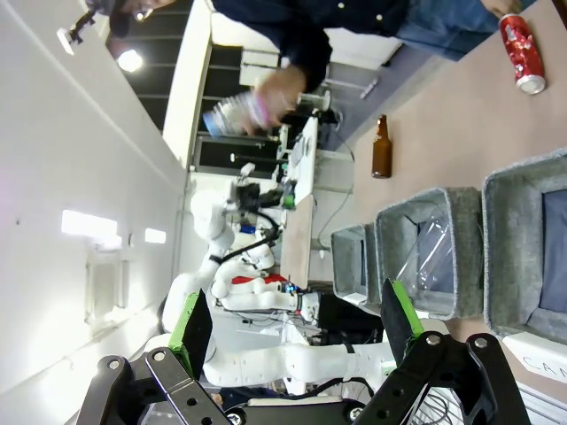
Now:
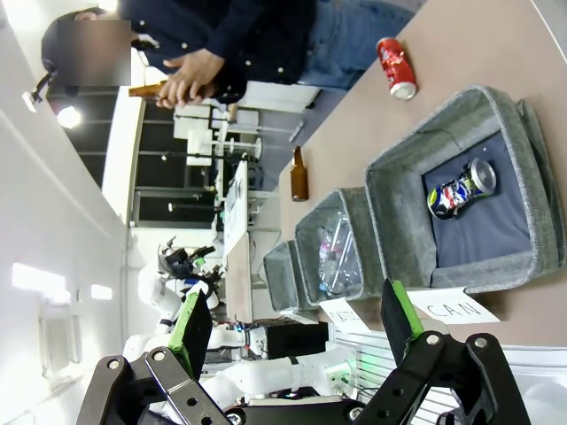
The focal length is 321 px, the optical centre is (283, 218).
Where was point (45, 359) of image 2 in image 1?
[89, 304]
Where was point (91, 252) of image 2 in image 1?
[147, 197]
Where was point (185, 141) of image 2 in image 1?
[251, 88]
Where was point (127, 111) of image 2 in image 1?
[192, 54]
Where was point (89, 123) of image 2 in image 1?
[152, 66]
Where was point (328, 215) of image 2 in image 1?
[418, 207]
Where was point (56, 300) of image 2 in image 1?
[106, 245]
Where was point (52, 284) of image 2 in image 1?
[103, 230]
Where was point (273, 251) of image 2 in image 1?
[344, 230]
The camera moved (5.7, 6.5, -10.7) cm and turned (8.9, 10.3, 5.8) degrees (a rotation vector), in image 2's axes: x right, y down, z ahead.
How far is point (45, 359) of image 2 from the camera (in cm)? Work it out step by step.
Match in image 1: (89, 304)
Lens distortion: too large to triangulate
Estimated depth ≈ 189.7 cm
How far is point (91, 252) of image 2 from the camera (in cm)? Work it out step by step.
Match in image 1: (147, 197)
Lens distortion: too large to triangulate
Estimated depth ≈ 340.5 cm
